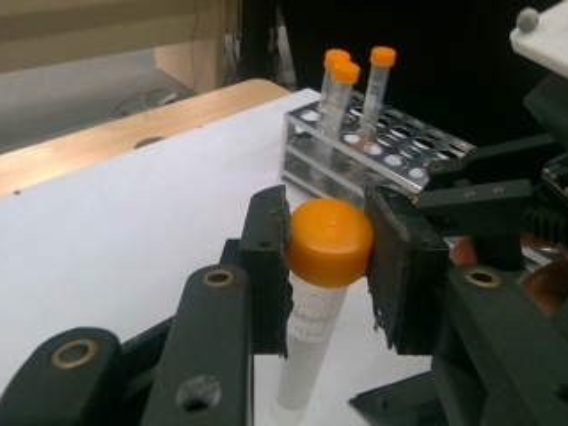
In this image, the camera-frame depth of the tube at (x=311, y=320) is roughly 0.11 m.
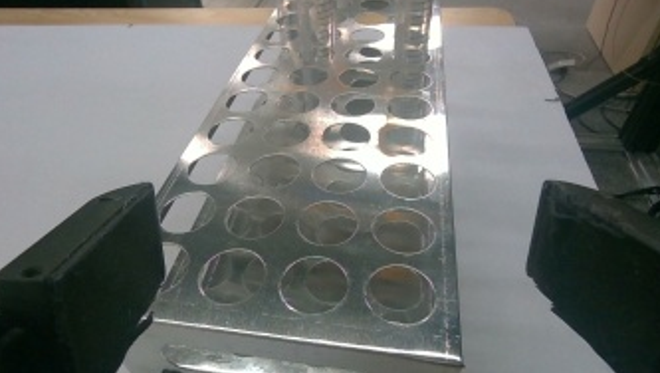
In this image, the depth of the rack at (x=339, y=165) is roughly 0.16 m.
